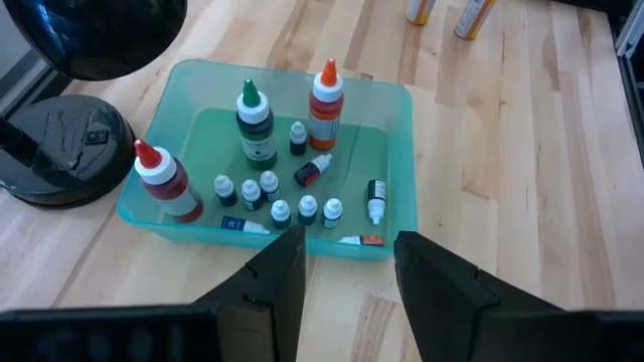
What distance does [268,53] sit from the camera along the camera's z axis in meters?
0.449

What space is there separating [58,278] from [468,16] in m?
0.586

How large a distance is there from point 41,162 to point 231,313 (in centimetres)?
39.2

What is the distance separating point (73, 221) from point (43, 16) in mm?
193

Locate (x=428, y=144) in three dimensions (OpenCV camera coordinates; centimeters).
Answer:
(12.7, -5.0, 40.1)

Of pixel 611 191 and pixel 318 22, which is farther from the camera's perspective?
pixel 318 22

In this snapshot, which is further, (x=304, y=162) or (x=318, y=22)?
(x=318, y=22)

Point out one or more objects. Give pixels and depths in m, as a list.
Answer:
- red-capped (162, 181): 0.256 m

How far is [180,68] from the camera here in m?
0.343

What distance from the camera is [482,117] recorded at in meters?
0.428

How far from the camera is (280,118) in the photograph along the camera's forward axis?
0.400 m

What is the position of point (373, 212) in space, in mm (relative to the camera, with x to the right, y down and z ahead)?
(51, 29, 337)

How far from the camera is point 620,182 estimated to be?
0.396m

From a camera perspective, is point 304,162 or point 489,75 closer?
point 304,162

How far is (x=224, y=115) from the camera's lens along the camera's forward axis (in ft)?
1.295

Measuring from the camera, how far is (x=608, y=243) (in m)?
0.359

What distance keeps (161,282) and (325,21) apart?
414 mm

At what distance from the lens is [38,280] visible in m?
0.296
